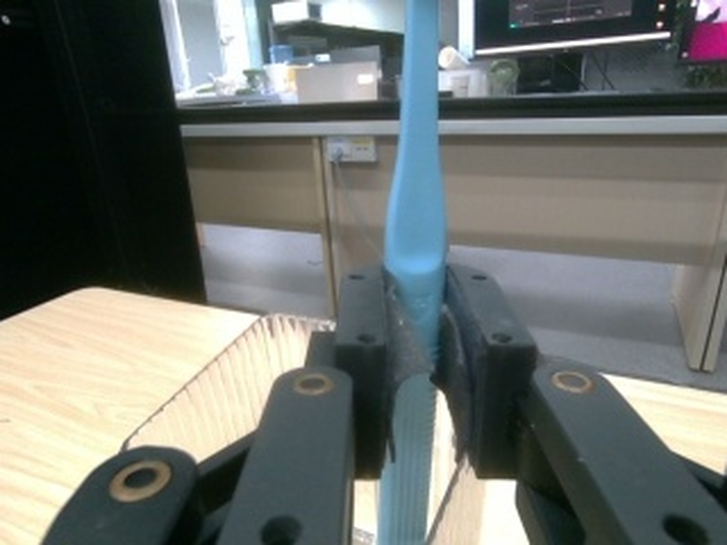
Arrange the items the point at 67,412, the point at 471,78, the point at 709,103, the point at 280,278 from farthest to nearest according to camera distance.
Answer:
the point at 280,278, the point at 471,78, the point at 709,103, the point at 67,412

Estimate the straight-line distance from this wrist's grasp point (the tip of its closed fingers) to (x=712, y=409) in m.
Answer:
0.312

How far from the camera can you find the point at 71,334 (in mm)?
471

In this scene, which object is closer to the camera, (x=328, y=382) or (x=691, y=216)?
(x=328, y=382)

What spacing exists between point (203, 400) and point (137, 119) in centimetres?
111.9

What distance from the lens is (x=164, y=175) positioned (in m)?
1.162

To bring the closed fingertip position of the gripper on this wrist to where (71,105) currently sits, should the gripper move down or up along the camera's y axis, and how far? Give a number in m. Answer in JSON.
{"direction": "up", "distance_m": 0.380}

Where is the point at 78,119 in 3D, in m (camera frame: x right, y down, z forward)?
(-0.640, -0.345, 1.106)

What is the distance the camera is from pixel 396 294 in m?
0.089

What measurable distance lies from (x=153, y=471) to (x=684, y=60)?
1792 mm

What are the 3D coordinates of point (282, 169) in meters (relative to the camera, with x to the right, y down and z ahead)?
(-0.267, -0.343, 1.640)

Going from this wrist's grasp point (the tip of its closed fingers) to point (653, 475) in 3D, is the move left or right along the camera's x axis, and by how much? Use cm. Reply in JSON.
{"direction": "right", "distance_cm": 2.1}

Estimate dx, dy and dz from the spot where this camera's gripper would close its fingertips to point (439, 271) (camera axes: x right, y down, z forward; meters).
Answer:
(0.004, -0.007, -0.025)

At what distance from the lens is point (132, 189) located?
1.188 m

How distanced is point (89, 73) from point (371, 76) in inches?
28.29

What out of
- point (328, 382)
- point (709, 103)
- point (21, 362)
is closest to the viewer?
point (328, 382)

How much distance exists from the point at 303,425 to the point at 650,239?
149.3cm

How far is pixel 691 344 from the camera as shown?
1.477 m

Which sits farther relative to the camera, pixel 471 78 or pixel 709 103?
pixel 471 78

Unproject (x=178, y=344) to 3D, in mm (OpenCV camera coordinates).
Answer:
(-166, 64, 445)

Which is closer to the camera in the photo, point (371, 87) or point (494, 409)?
point (494, 409)

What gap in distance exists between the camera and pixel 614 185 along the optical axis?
1.302m

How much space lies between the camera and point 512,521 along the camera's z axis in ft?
0.822

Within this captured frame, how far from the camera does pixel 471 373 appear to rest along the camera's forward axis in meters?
0.077

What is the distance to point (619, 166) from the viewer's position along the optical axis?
4.194 feet

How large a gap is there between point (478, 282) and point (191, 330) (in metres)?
0.424

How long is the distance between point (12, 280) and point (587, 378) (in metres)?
1.333
